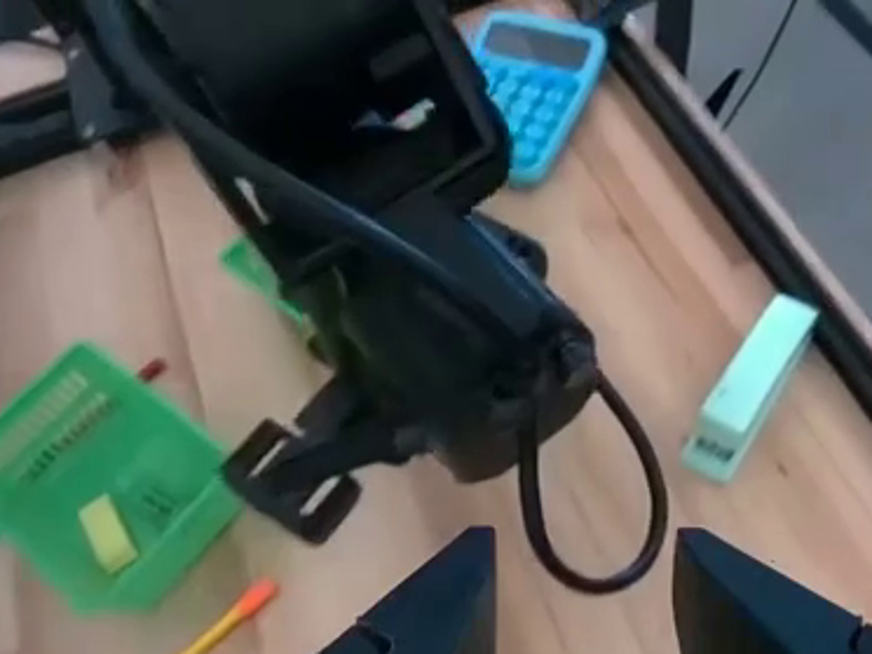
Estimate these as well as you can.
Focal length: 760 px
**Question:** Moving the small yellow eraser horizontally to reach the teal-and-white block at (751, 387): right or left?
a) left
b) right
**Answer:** b)

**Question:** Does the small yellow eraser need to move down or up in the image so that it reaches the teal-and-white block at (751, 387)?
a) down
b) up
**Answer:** b)

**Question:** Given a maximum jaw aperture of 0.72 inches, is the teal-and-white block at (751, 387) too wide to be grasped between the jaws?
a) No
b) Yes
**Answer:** b)

